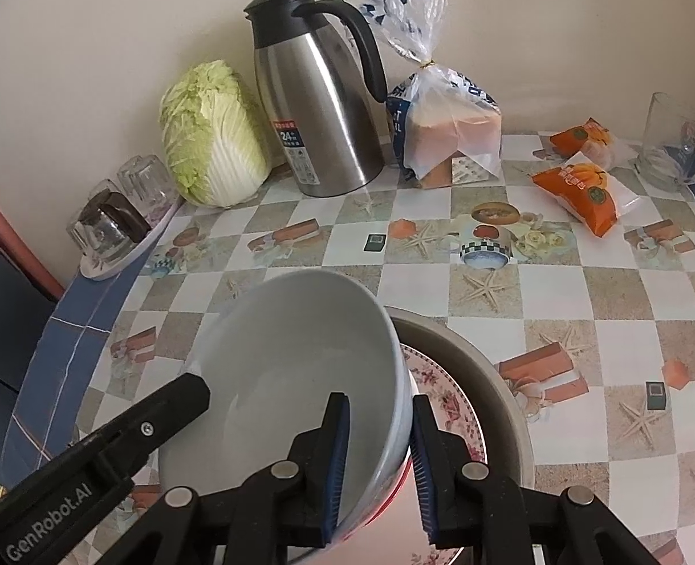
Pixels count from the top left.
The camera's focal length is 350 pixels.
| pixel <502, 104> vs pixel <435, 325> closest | Pixel <435, 325> |
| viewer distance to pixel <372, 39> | 297 millimeters |
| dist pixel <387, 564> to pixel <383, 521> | 30 millimeters |
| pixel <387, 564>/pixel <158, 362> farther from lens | Pixel <158, 362> |
